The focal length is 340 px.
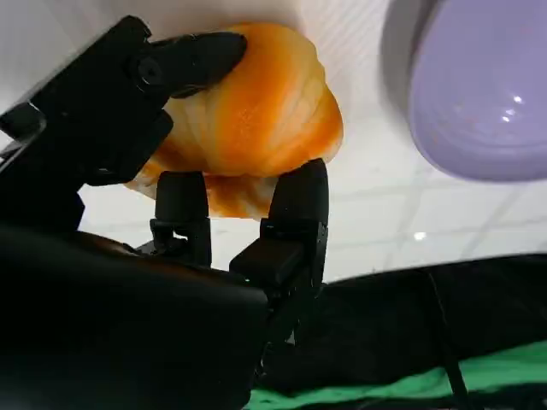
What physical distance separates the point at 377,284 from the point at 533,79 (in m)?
0.599

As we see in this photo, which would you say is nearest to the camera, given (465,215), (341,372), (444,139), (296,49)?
(296,49)

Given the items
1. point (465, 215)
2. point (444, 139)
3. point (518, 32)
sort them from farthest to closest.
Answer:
point (465, 215) → point (444, 139) → point (518, 32)

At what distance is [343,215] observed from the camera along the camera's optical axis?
289mm

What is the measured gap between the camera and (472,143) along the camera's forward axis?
200mm

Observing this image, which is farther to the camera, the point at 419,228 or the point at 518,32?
the point at 419,228

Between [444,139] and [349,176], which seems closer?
[444,139]

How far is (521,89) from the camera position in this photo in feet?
0.585

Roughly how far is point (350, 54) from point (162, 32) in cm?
8.5

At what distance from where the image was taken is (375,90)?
17.6 cm

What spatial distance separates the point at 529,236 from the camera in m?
0.353

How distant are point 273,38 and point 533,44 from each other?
0.436ft

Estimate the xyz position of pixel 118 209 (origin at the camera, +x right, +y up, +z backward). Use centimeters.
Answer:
(-12.1, -0.1, -26.1)

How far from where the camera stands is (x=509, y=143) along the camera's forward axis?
8.07 inches

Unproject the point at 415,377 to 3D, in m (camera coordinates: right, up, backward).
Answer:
(0.261, -0.311, -0.610)

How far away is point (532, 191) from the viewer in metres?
0.277

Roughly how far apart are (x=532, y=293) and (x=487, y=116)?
0.621m

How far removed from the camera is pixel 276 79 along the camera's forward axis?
0.112 m

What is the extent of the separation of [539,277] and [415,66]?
0.713 meters

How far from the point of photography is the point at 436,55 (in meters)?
0.148

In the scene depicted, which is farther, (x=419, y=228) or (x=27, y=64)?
(x=419, y=228)

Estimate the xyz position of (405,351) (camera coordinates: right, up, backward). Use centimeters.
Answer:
(25.5, -27.8, -64.4)

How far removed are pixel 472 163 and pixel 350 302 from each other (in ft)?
1.820
